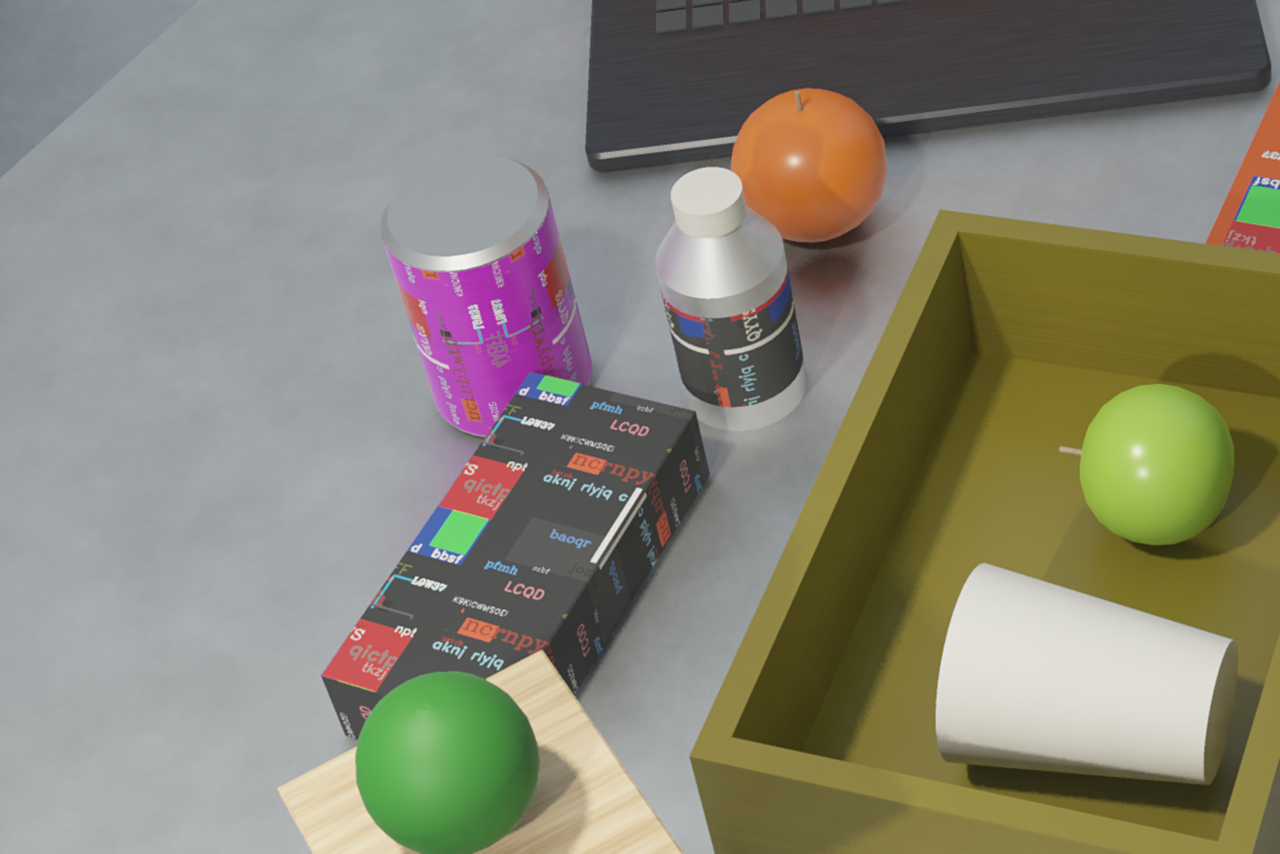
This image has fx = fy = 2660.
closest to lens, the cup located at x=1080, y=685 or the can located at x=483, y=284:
The cup
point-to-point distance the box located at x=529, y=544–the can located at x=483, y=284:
12 centimeters
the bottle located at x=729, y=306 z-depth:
112 centimeters
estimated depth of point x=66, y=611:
117 centimeters
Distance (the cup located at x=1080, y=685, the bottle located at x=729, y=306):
25 centimeters
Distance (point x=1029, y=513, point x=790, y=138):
22 centimeters
